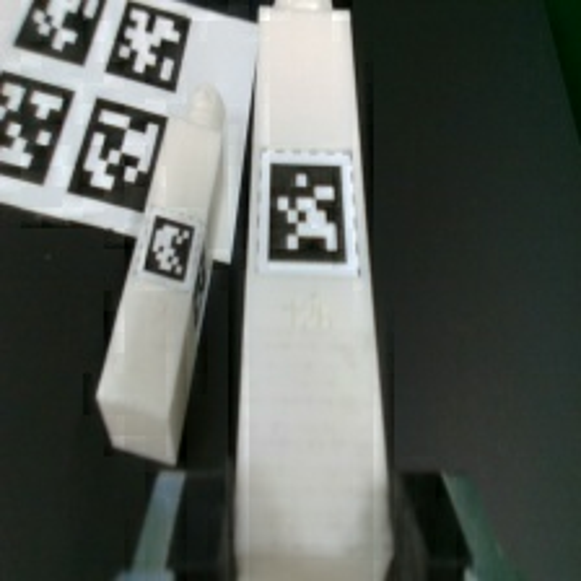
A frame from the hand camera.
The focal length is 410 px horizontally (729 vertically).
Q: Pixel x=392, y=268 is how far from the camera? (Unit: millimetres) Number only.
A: 251
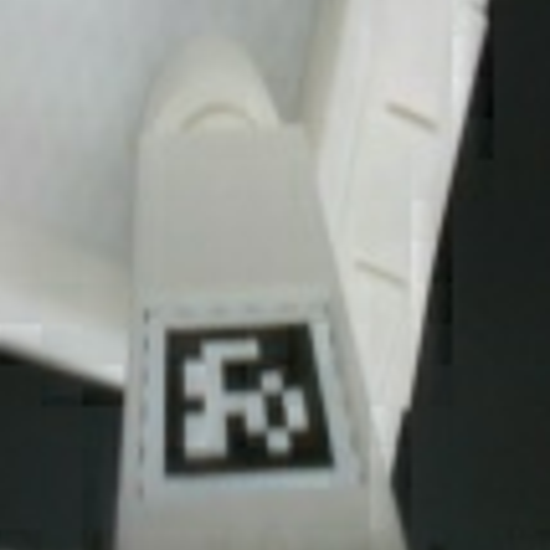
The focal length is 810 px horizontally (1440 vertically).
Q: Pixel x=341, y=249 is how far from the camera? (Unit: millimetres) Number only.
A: 174
